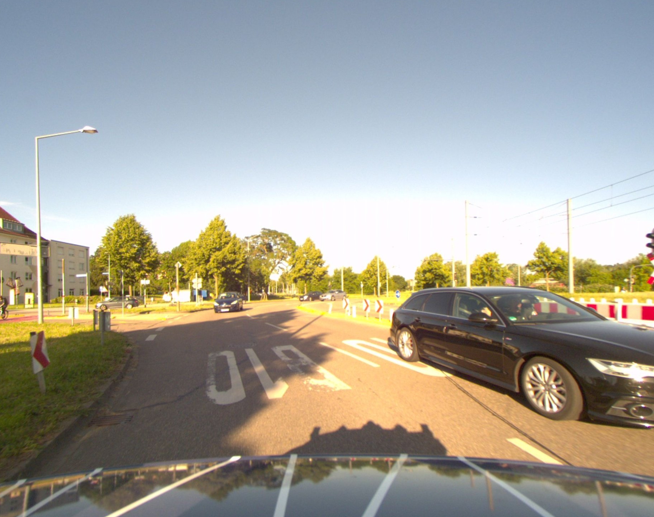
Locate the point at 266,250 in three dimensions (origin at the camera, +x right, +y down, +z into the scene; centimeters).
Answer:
(-1277, -148, 6676)

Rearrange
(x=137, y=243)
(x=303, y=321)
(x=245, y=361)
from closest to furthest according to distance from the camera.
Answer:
(x=245, y=361)
(x=303, y=321)
(x=137, y=243)

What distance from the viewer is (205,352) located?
8.25m

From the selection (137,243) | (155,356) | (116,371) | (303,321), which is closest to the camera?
(116,371)

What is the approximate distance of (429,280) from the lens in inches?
3140

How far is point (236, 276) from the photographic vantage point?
47232mm

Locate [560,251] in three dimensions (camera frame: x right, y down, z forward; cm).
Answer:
(4479, -90, 6875)

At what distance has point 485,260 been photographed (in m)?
70.5

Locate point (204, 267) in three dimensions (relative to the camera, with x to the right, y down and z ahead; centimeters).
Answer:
(-1679, 127, 4289)

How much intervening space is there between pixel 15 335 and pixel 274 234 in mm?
55262

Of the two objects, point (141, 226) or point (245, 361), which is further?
point (141, 226)

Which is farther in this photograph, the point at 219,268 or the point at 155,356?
the point at 219,268

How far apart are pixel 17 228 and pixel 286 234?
1821 inches

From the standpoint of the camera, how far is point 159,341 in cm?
1016

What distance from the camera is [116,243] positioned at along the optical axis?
3823 cm

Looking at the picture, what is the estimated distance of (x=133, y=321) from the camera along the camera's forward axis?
694 inches

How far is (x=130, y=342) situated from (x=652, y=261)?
64.7 feet

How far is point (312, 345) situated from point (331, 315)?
316 inches

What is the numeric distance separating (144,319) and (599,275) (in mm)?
88303

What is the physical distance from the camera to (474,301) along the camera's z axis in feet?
18.8

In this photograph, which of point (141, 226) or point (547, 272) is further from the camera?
point (547, 272)

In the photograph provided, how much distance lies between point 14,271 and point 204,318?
5433cm

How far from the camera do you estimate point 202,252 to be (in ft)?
137
